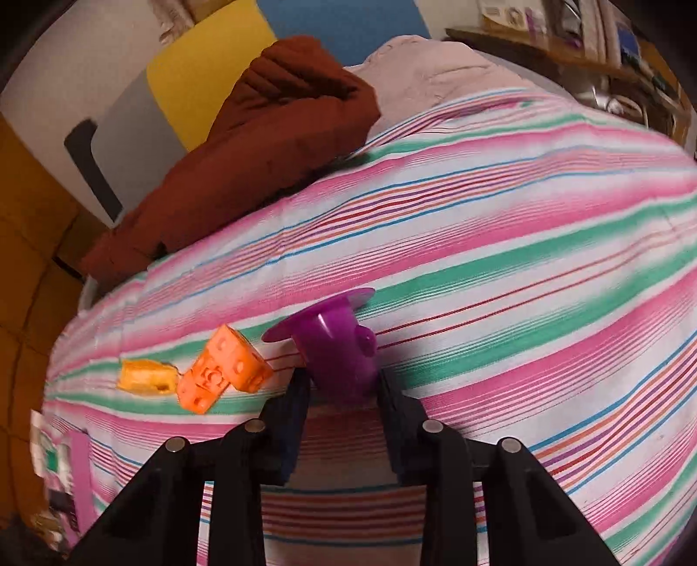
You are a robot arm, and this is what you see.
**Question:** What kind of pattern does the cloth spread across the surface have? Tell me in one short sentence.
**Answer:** It has stripes in pink, green, blue and other colours on a white background.

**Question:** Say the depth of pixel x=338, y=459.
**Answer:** Looks like 0.114 m.

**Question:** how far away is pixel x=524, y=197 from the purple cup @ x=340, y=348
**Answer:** It comes to 0.155 m.

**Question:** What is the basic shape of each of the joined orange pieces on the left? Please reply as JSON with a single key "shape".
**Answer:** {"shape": "cube"}

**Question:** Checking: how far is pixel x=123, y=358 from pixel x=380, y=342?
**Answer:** roughly 0.279 m

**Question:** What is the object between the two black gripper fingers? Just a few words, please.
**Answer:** A small purple toy cup

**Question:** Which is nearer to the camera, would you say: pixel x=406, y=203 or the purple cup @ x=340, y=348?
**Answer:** The purple cup @ x=340, y=348 is closest.

